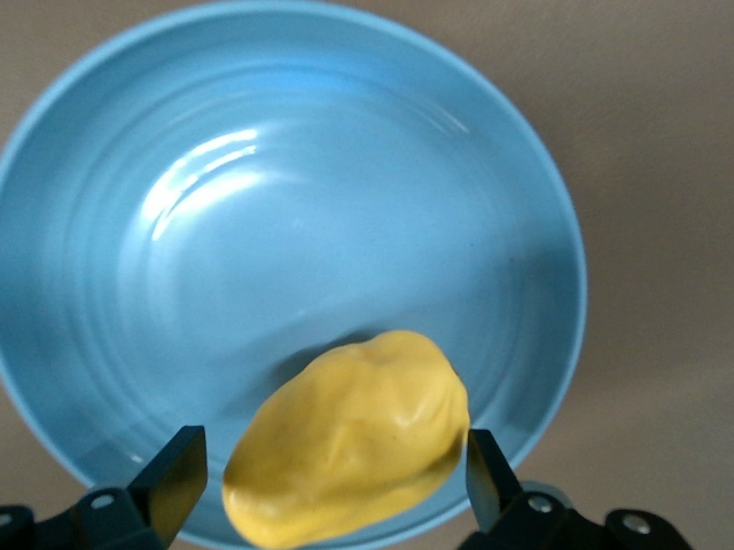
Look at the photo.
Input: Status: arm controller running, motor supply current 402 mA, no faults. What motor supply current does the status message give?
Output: 402 mA
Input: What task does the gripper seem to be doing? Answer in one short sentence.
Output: It seems to be picking up or putting down a lumpy object at a dish.
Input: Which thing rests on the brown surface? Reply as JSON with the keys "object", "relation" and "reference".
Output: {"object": "blue dish", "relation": "on", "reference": "brown surface"}
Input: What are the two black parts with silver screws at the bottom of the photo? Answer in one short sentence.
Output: They are the fingers of a gripper.
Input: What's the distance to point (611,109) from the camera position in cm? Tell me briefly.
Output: Maybe 16 centimetres.
